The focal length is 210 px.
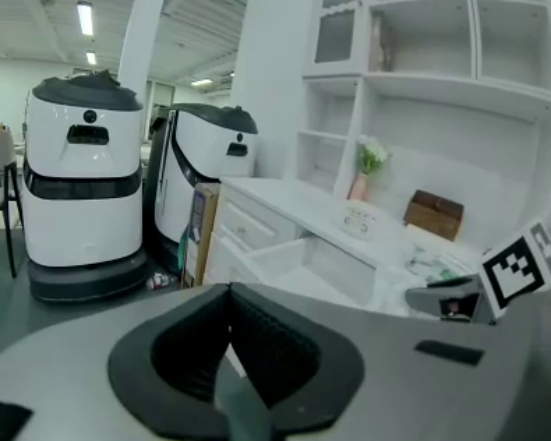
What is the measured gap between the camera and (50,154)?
1.584 ft

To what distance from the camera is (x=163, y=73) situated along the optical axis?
3.138m

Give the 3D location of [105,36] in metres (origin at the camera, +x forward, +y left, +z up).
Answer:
(2.077, 2.921, 3.262)

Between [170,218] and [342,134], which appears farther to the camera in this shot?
[170,218]

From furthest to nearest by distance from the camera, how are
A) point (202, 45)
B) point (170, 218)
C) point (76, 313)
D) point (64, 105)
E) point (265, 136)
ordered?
1. point (202, 45)
2. point (265, 136)
3. point (170, 218)
4. point (76, 313)
5. point (64, 105)

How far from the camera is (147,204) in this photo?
1.285 meters

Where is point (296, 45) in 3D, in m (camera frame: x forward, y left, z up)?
(1.109, -0.190, 1.125)

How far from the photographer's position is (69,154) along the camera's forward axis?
53.5cm

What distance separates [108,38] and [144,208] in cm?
388.2

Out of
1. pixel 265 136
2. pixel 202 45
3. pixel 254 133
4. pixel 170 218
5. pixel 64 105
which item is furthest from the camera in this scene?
pixel 202 45

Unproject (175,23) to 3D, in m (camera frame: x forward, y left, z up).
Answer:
(1.952, 1.303, 2.794)

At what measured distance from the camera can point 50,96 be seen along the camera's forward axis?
16.02 inches

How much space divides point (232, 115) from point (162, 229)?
0.820 m

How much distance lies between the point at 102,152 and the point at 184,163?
45.4cm

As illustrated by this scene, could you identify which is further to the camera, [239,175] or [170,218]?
[239,175]

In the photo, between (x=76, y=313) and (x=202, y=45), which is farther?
(x=202, y=45)

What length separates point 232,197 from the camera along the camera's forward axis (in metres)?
0.744

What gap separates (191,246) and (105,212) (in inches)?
17.09

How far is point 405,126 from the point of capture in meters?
0.831

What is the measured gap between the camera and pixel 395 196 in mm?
914

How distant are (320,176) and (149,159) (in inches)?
43.99

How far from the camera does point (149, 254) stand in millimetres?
1251

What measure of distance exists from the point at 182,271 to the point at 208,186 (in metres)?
0.543
